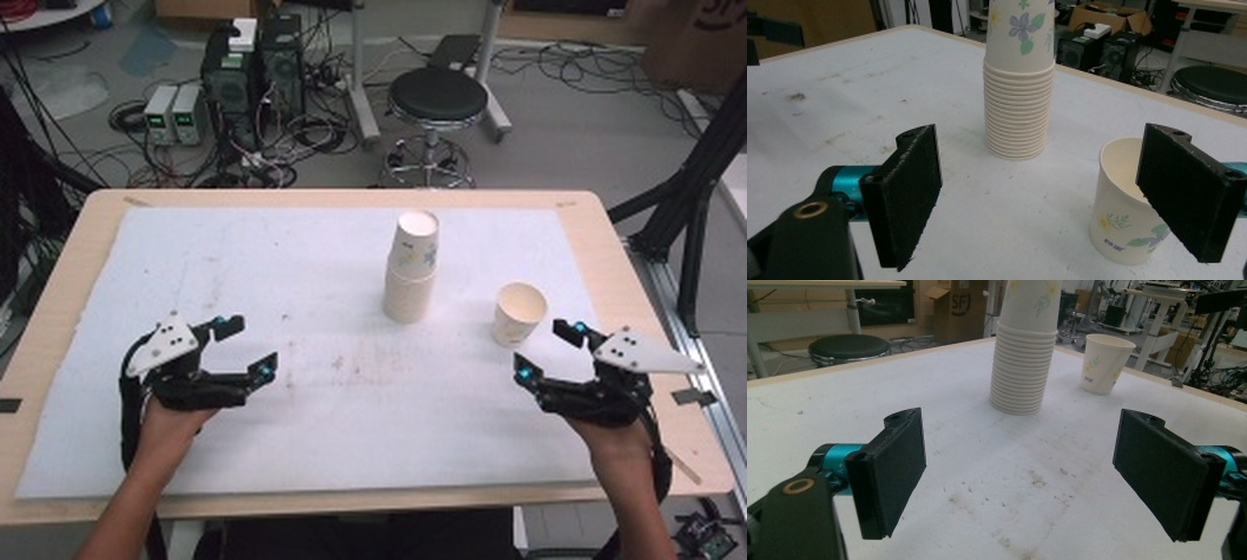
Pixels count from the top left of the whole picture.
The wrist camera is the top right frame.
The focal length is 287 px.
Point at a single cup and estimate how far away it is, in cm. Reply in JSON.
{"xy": [1122, 211], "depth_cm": 18.6}
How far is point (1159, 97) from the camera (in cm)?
44.9
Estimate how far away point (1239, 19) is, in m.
1.691
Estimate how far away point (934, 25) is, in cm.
149.4
